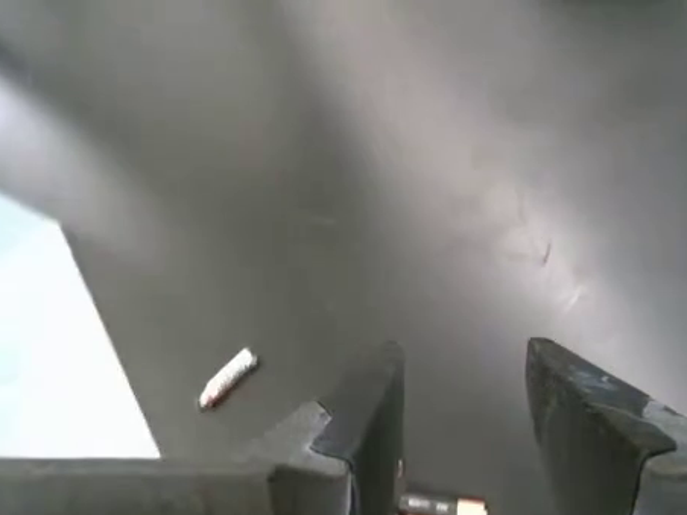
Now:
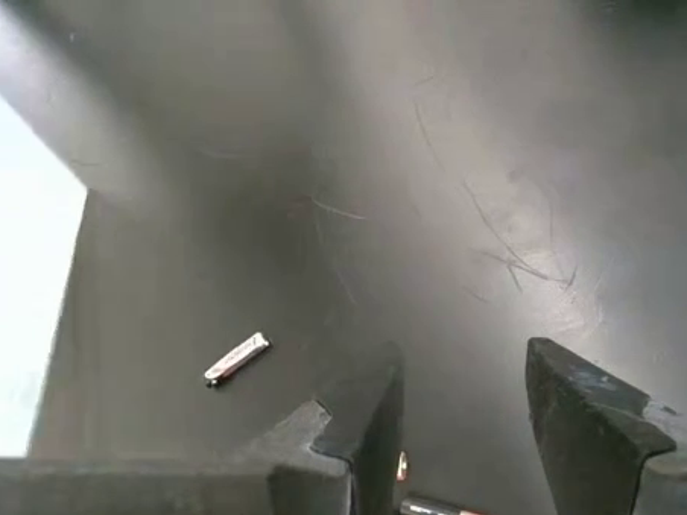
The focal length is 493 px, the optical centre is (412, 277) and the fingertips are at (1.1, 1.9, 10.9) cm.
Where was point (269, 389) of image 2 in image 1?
[263, 406]
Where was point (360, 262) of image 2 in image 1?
[343, 267]
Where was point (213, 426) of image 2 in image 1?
[211, 448]
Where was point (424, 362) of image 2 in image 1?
[423, 360]
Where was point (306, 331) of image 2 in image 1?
[295, 345]
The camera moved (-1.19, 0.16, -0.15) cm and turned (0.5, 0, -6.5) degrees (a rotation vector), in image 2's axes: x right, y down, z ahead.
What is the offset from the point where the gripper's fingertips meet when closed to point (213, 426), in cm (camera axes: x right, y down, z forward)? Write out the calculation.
In image 1: (211, 448)
Lens distortion: small
With the camera's turn undone = (211, 448) rotated by (-0.5, 0, 6.5) degrees = (192, 429)
Parallax in x = 192 - 213 = -21 px
Pixels from centre = 192 - 412 = -220 px
Depth = (focal length * move right - pixels from centre * move ahead) / parallax = (493 * (-1.19) - (-220) * (-0.15)) / (-21) = (-586.67 - 33) / (-21) = -619.67 / (-21) = 29.5 cm
Right of the camera = (x - centre x) * depth / focal length = (213 - 412) * 29.5 / 493 = -11.9 cm
Down from the camera = (y - centre y) * depth / focal length = (426 - 277) * 29.5 / 493 = 8.9 cm
From the fingertips = (right, down, depth) - fingertips = (-11.9, 8.9, 29.5) - (1.1, 1.9, 10.9) = (-13.0, 7.0, 18.6) cm
If I closed now, would that point be between the fingertips? no
